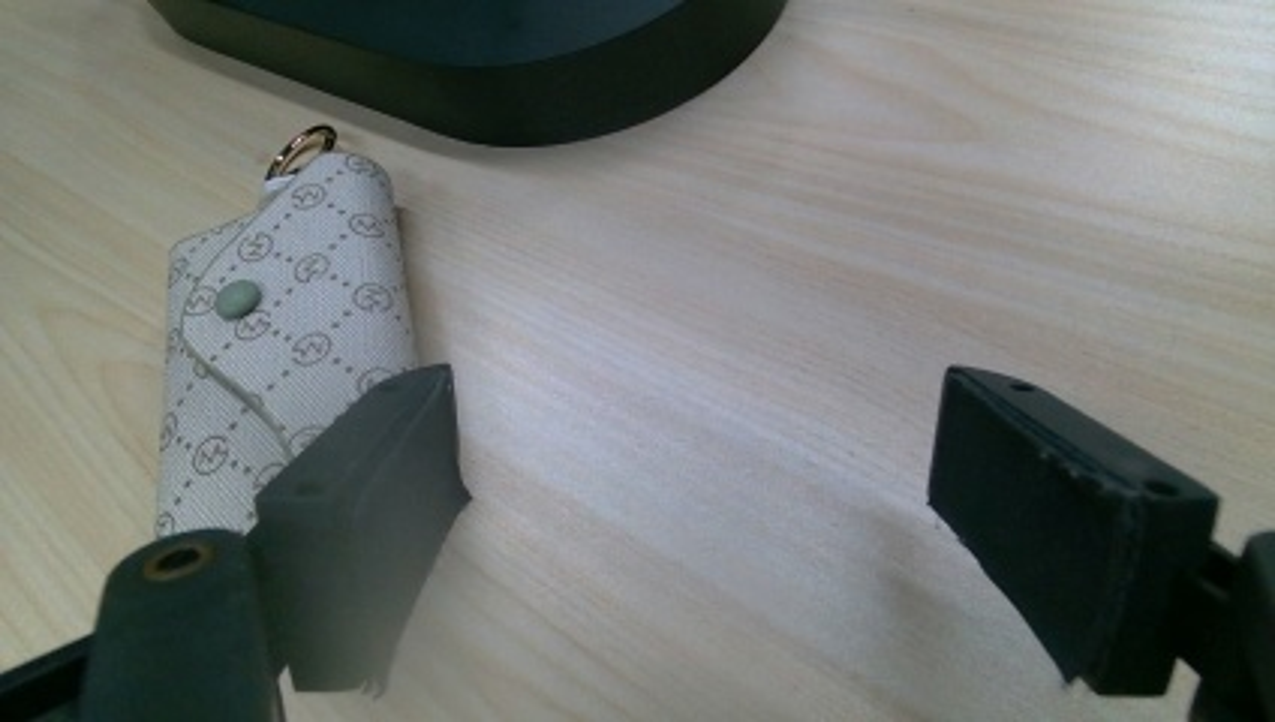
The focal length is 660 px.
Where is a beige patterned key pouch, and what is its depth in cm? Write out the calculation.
Location: (290, 320)
Edge pixels: (159, 438), (393, 208)
Size in the image = √((393 − 159)² + (438 − 208)²) = 328 px
Physical size ≈ 7.8 cm
Depth = focal length × physical size / size in the image = 660 × 7.8 / 328 = 15.7 cm
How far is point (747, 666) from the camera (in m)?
0.122
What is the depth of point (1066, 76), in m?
0.171
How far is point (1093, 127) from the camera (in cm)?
16.2
